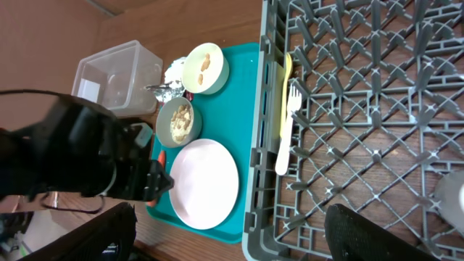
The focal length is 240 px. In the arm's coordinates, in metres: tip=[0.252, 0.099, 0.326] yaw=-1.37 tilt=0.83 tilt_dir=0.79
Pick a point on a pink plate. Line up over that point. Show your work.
Pink plate: at (204, 192)
Where the gripper would land: (337, 193)
Gap right in the picture ≈ -0.268 m
Gap up in the picture ≈ -0.006 m
Picture right, in the arm's axes = (cos(yaw), sin(yaw)) = (cos(-1.37), sin(-1.37)) = (0.199, -0.980)
Picture up, in the arm's axes = (-sin(yaw), cos(yaw)) = (0.980, 0.199)
Move = gap right × picture right + gap up × picture up = -0.268 × (0.199, -0.980) + (-0.006) × (0.980, 0.199) = (-0.059, 0.261) m
Goal = tip + move = (0.252, 0.099) + (-0.059, 0.261) = (0.193, 0.360) m
Distance to move = √((-0.059)² + 0.261²) = 0.268 m
Lined up before the move (within 0.02 m)? 0.268 ≥ 0.02, so no
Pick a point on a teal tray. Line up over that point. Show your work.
Teal tray: at (226, 107)
Where the gripper would land: (337, 193)
Gap right in the picture ≈ -0.214 m
Gap up in the picture ≈ 0.178 m
Picture right, in the arm's axes = (cos(yaw), sin(yaw)) = (cos(-1.37), sin(-1.37)) = (0.199, -0.980)
Picture up, in the arm's axes = (-sin(yaw), cos(yaw)) = (0.980, 0.199)
Move = gap right × picture right + gap up × picture up = -0.214 × (0.199, -0.980) + 0.178 × (0.980, 0.199) = (0.132, 0.245) m
Goal = tip + move = (0.252, 0.099) + (0.132, 0.245) = (0.384, 0.344) m
Distance to move = √(0.132² + 0.245²) = 0.278 m
Lined up before the move (within 0.02 m)? 0.278 ≥ 0.02, so no
